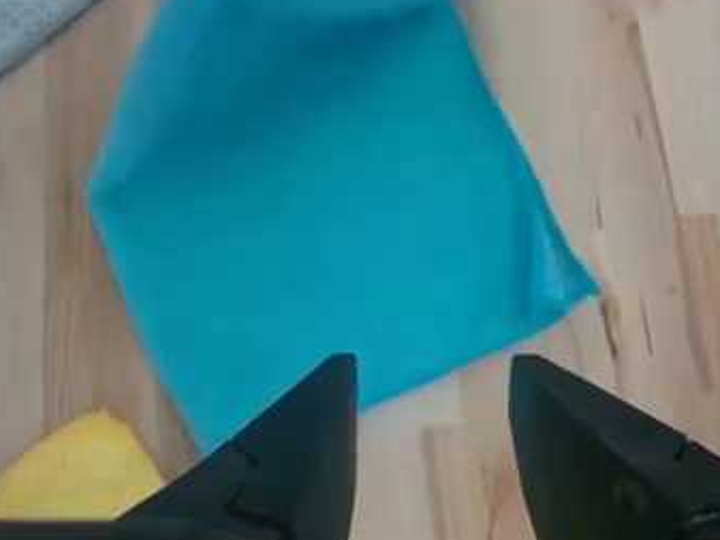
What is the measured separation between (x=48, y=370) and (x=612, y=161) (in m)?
0.284

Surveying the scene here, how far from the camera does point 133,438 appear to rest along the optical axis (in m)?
0.279

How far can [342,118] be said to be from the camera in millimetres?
329

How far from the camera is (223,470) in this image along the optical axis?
0.068 m

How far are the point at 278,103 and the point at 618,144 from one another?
0.582 ft

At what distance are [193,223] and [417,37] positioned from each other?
0.146 m

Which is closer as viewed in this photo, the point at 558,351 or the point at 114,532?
the point at 114,532

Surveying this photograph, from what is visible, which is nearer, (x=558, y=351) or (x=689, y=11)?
(x=558, y=351)

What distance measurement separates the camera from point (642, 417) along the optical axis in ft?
0.262

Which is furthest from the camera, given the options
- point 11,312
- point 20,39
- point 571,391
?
point 20,39

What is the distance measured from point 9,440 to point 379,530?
153mm

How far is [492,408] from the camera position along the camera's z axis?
314 millimetres

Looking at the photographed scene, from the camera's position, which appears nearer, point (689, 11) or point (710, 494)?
point (710, 494)

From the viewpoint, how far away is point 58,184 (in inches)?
11.71

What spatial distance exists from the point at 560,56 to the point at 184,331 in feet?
0.784

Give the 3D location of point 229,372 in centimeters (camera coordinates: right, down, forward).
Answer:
(-5.4, 4.3, 29.0)

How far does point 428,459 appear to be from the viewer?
303mm

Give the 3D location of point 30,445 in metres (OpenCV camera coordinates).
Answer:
(-0.129, 0.069, 0.273)

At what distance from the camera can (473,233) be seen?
32.6cm

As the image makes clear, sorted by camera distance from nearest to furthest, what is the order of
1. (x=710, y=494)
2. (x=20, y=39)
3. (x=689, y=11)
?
(x=710, y=494) → (x=20, y=39) → (x=689, y=11)

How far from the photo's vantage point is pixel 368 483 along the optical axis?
29.5 cm

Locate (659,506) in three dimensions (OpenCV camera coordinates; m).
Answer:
(0.027, 0.021, 0.062)

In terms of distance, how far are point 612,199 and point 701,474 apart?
0.999 ft
